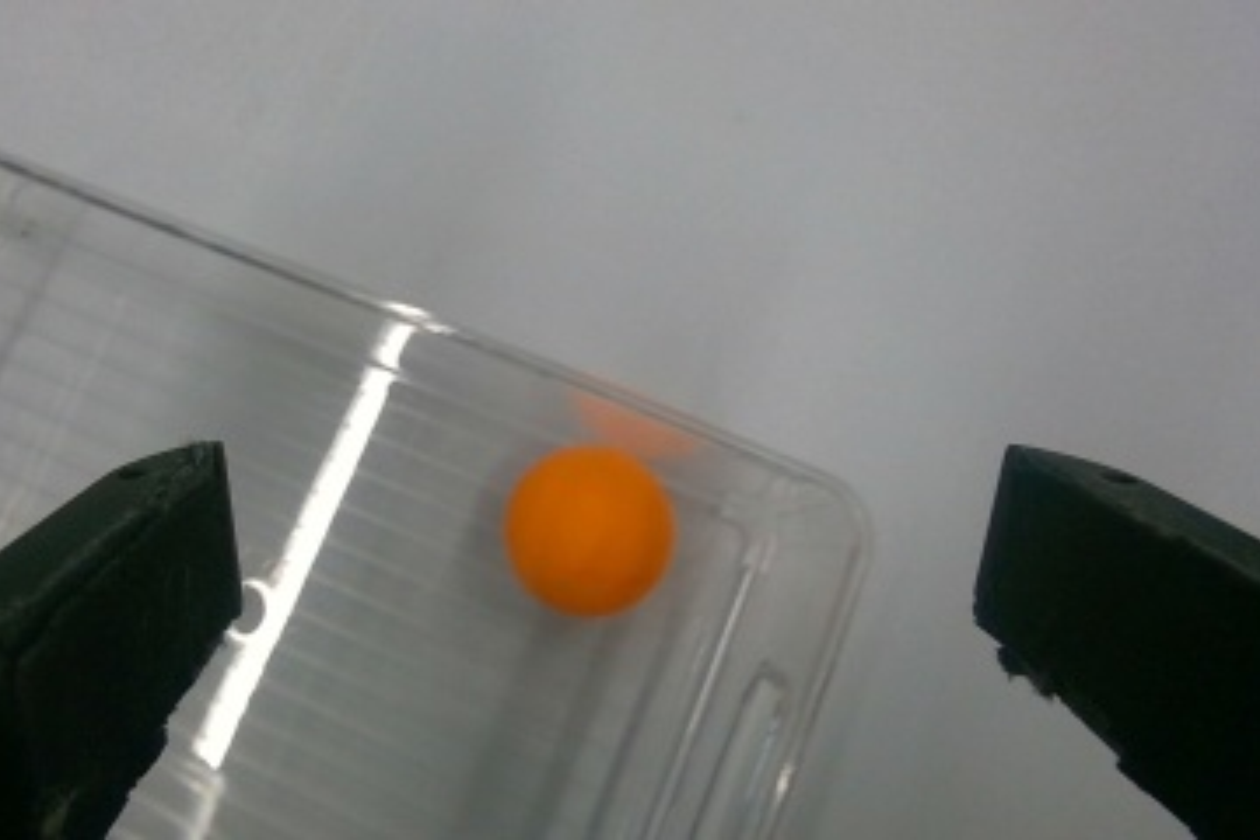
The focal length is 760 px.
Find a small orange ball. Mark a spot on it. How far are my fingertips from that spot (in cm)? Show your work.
Where the fingertips would meet: at (603, 470), depth ≈ 11.4 cm
Small orange ball: at (586, 533), depth ≈ 16.9 cm
Ahead = object depth − fingertip depth = 16.9 − 11.4 = 5.5 cm
Right of the fingertips ≈ 0.1 cm
Down from the fingertips ≈ 1.8 cm
Straight-line distance = √(ahead² + right² + down²) = √(5.5² + 0.1² + 1.8²) = 5.8 cm
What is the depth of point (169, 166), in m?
0.24
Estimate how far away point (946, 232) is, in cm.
21.3
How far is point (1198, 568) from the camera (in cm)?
6.5
